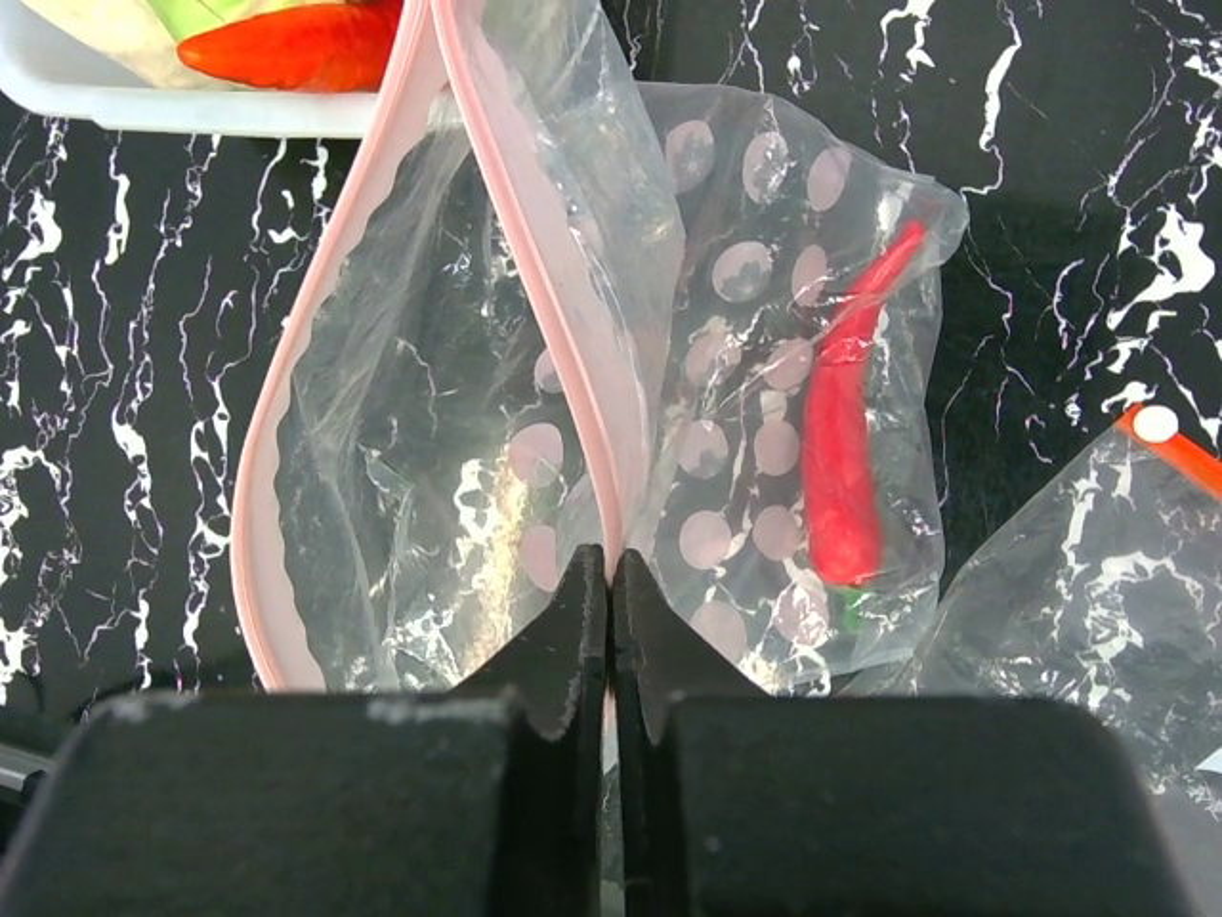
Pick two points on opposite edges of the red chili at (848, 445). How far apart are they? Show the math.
Actual span ≈ 15.2 cm
Opposite edges: (830, 583), (874, 259)
Span in the image = sqrt((874 - 830)^2 + (583 - 259)^2) = 327 px
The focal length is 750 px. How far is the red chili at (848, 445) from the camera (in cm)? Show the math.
Depth = focal length * actual span / span in the image = 750 * 15.2 / 327 = 34.9 cm
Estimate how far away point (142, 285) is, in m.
0.43
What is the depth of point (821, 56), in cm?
35.6
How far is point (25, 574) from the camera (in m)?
0.45
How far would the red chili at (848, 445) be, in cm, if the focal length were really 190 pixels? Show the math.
Depth = focal length * actual span / span in the image = 190 * 15.2 / 327 = 8.8 cm
